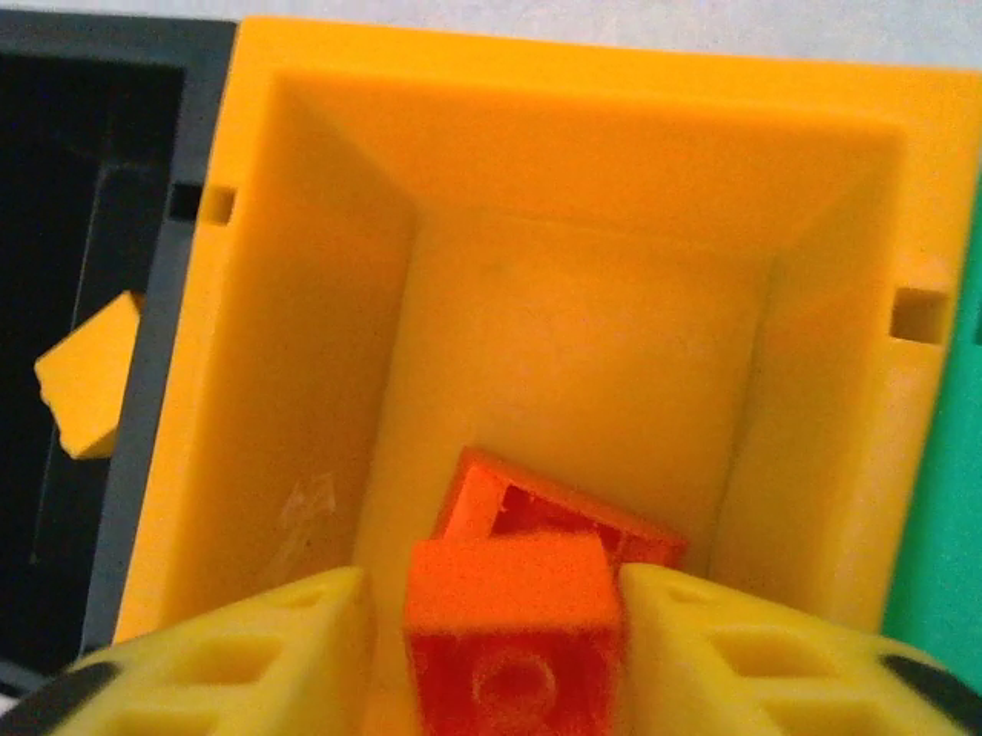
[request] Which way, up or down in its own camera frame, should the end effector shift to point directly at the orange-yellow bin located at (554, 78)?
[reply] up
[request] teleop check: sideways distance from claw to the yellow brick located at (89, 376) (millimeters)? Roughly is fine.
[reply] left by 113 mm
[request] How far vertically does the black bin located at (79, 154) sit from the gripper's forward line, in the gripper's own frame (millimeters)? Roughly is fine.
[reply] up by 49 mm
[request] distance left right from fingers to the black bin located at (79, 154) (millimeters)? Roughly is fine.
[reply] left by 136 mm
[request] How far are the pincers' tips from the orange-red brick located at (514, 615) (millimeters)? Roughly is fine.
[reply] 5 mm
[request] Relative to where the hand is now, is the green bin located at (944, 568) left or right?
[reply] right
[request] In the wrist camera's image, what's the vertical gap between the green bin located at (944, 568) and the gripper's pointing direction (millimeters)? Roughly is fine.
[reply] up by 13 mm
